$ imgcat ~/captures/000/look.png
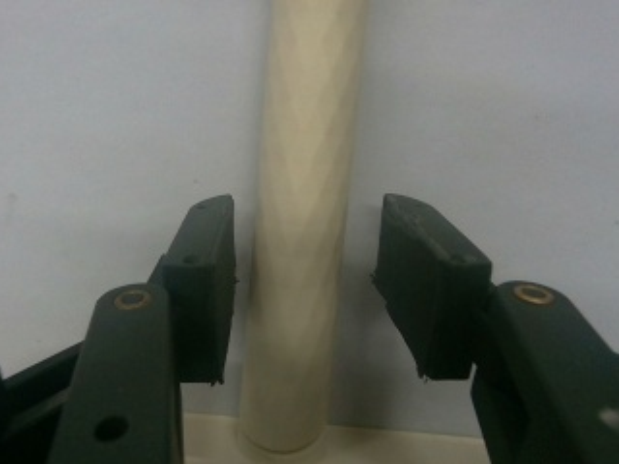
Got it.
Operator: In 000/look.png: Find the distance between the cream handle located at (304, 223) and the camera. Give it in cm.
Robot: Approximately 8.7 centimeters
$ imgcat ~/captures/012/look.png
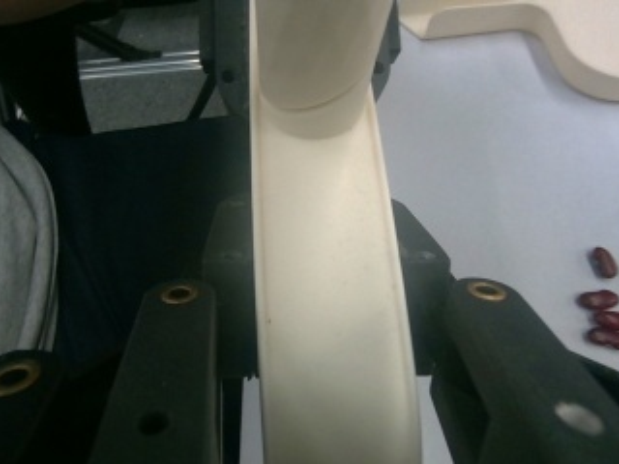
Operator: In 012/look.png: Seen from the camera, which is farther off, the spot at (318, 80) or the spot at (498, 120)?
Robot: The spot at (498, 120)
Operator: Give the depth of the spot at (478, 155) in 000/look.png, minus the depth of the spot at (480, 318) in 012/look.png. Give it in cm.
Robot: 4.8 centimeters
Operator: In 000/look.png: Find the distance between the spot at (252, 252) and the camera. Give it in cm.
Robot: Approximately 9.4 centimeters
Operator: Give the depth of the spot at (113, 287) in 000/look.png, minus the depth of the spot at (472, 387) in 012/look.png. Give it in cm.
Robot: 4.1 centimeters
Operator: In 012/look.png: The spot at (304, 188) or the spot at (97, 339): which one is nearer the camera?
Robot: The spot at (304, 188)
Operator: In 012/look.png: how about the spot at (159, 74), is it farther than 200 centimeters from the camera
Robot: No
